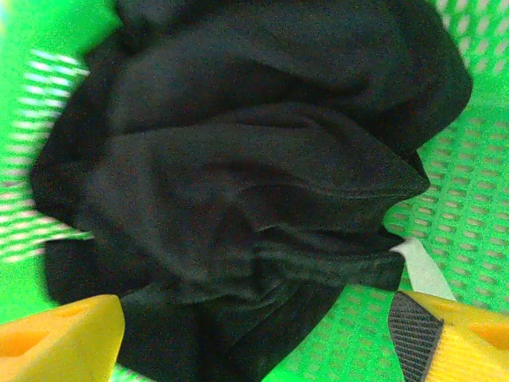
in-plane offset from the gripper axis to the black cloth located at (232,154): 1.0 centimeters left and 2.8 centimeters up.
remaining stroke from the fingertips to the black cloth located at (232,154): 5.9 centimeters.
